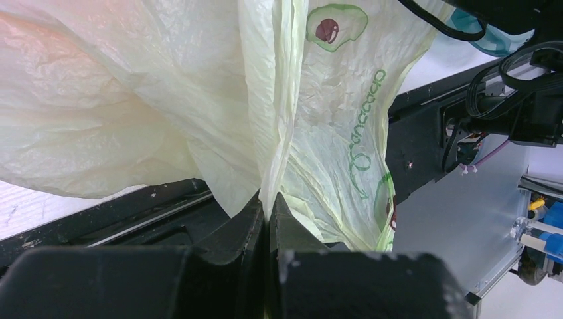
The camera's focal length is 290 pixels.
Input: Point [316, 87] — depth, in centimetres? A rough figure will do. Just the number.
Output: 27
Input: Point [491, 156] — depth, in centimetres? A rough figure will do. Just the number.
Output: 59
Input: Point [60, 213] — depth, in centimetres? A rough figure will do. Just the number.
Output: 22
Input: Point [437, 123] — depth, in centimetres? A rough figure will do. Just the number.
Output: 46
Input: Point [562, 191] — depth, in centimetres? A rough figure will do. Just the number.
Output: 66
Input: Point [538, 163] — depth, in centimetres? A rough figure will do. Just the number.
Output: 71
